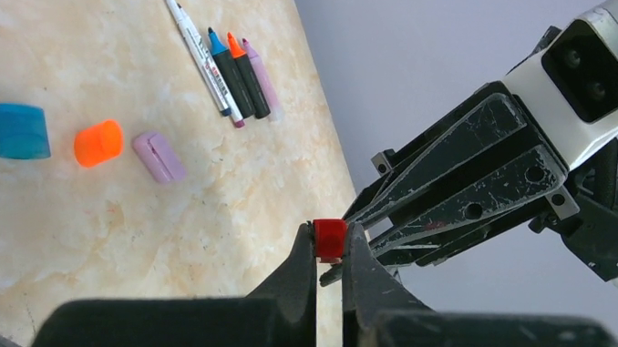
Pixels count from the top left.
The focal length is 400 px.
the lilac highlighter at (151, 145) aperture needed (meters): 0.023
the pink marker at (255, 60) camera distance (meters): 0.463
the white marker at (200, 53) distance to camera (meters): 0.388
